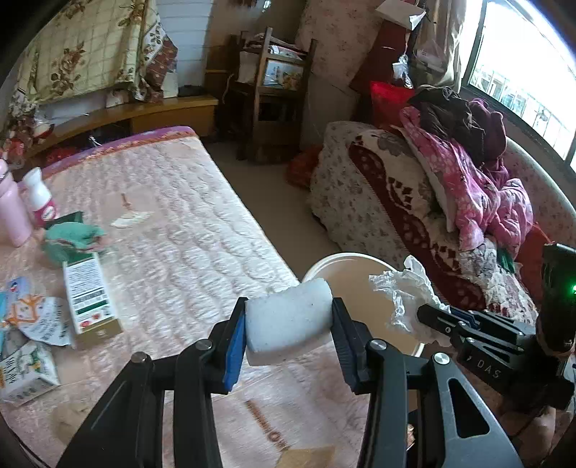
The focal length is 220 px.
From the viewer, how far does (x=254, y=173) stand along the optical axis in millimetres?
1294

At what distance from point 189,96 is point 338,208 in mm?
1225

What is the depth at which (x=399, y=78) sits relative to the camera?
823mm

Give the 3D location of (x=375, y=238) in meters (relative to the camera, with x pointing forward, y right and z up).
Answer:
(0.737, 0.309, 0.030)

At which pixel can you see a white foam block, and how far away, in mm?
[288,322], 102 mm

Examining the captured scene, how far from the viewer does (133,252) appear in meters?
0.239

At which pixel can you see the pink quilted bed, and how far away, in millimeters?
[172, 223], 288 millimeters

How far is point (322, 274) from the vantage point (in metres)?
0.431

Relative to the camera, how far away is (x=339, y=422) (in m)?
0.159

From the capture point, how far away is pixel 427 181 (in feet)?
1.934

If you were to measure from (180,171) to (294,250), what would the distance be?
62.1 centimetres

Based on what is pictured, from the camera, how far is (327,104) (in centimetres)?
130.0

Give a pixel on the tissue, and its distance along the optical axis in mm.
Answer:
[406,295], 178 mm

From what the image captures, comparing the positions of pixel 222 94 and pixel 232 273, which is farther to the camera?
pixel 222 94

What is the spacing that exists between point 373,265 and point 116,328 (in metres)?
0.460

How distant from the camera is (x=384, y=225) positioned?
68.0cm

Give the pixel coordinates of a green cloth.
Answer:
[70,237]

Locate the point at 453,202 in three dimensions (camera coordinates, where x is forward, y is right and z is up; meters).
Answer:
(0.502, 0.484, 0.130)

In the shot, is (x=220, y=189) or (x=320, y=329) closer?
(x=320, y=329)

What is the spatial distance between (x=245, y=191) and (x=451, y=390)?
1193 millimetres

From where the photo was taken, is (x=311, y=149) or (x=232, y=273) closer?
(x=232, y=273)

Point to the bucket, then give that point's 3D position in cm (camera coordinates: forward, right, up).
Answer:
[349,262], at (44.8, 12.9, -3.3)
